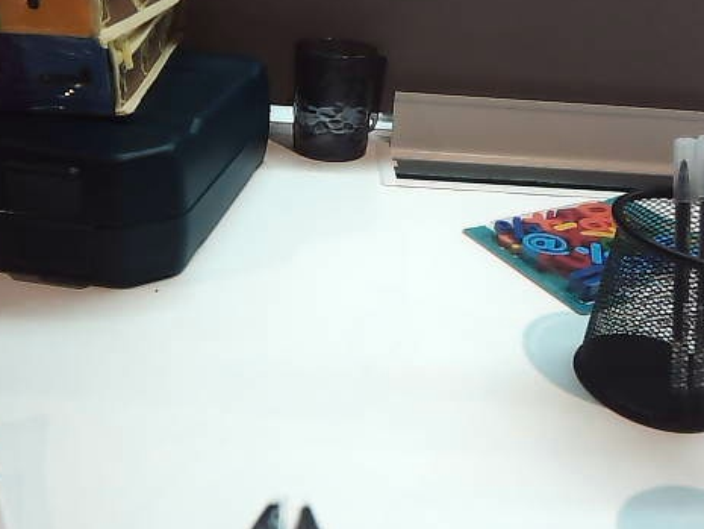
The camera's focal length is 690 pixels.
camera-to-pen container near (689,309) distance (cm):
32.9
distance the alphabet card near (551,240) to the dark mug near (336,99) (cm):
24.0
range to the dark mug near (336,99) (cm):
62.6
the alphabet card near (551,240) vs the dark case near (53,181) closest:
dark case
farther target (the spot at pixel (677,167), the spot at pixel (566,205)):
spot at pixel (566,205)
